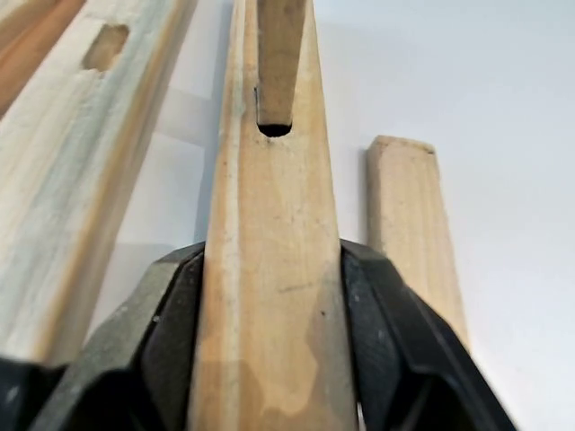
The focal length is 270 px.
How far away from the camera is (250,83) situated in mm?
108

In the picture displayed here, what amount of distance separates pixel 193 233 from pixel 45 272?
0.05 metres

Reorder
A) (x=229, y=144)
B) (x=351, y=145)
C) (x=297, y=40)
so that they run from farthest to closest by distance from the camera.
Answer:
1. (x=351, y=145)
2. (x=229, y=144)
3. (x=297, y=40)

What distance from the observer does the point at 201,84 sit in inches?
5.57

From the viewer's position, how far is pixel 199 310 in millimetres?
80

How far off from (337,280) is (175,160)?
0.09m

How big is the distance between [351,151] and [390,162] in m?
0.02

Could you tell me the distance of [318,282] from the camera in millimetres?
81

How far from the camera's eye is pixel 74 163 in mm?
91

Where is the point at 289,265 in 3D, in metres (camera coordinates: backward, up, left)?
(-0.083, -0.010, -0.002)

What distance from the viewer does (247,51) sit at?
0.12 meters

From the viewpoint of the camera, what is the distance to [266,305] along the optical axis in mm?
78

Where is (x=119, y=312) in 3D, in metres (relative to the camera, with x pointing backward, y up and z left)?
(-0.063, -0.019, 0.037)

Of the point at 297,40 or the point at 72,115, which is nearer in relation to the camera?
the point at 297,40

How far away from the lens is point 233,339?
0.07 meters

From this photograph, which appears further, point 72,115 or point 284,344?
point 72,115

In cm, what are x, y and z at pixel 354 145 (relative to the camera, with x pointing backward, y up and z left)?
(-13.0, 4.1, -3.5)

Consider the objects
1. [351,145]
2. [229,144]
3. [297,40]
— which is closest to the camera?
[297,40]

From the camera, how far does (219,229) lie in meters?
0.09

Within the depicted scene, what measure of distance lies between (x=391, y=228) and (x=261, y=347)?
0.212 ft

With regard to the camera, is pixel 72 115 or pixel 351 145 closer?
pixel 72 115

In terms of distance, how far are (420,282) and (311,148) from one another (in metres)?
0.06
